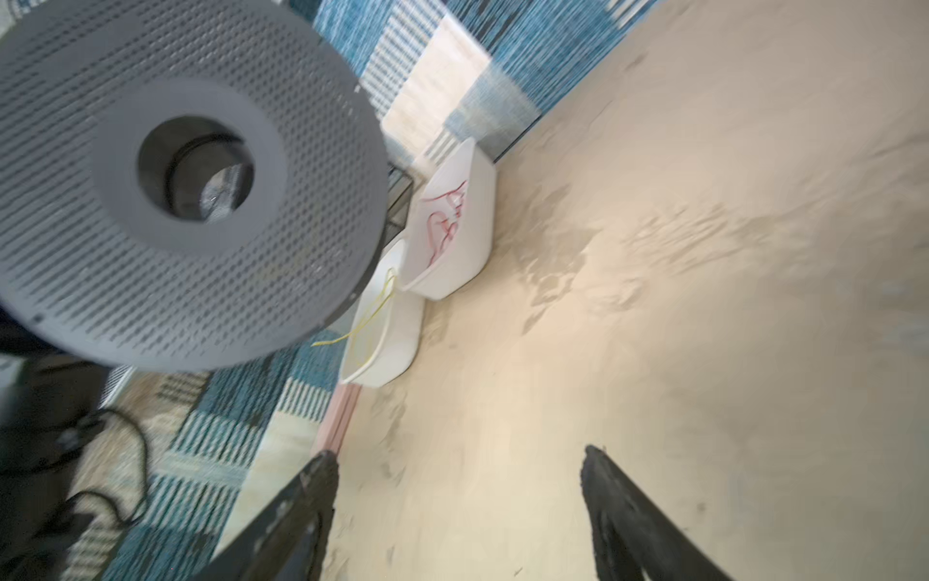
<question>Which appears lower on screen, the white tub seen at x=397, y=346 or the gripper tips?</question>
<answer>the gripper tips</answer>
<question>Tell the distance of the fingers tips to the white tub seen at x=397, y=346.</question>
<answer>approximately 38.5 cm</answer>
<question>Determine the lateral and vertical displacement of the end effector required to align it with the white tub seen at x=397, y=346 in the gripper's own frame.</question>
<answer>8.4 cm left; 19.5 cm down</answer>
